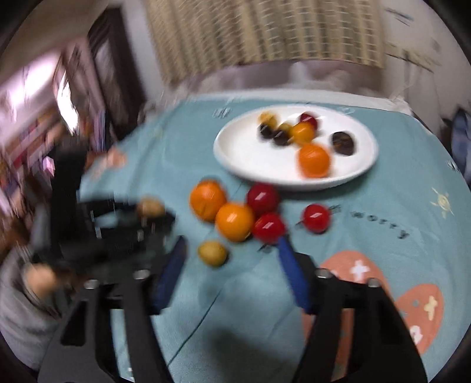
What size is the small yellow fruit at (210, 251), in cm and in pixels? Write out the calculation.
Physical span ≈ 2.8 cm
Endpoints: (202, 243), (223, 263)
Apparent span = sqrt((223 - 202)^2 + (263 - 243)^2) = 29 px
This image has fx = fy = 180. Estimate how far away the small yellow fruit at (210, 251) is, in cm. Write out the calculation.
Depth = focal length * physical span / apparent span = 180 * 2.8 / 29 = 17.4 cm
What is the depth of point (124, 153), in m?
0.427
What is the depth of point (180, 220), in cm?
22.4
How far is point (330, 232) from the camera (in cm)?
16.3
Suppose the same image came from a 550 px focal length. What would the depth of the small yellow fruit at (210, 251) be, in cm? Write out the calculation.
Depth = focal length * physical span / apparent span = 550 * 2.8 / 29 = 53.1 cm
